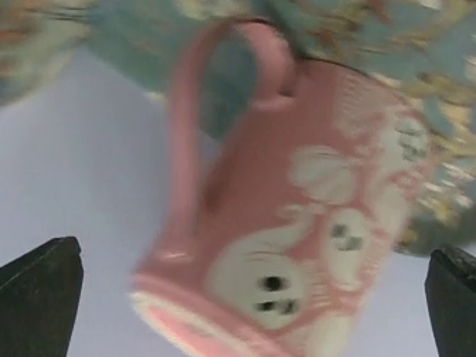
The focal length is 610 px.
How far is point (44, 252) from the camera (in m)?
0.13
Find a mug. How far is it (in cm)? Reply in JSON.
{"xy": [257, 272], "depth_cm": 20.9}
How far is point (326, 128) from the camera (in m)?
0.24
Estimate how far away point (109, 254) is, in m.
0.29
